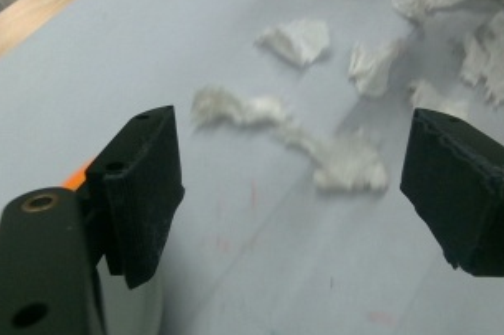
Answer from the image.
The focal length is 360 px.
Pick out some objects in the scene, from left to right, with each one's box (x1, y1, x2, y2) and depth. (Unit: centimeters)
1. orange object: [63, 162, 91, 191], 24.9 cm
2. crumpled white tissue: [192, 86, 289, 127], 25.2 cm
3. crumpled white tissue: [256, 20, 330, 68], 28.6 cm
4. crumpled white tissue: [278, 124, 388, 191], 23.5 cm
5. crumpled white tissue: [349, 40, 403, 97], 26.5 cm
6. crumpled white tissue: [410, 79, 469, 120], 24.8 cm

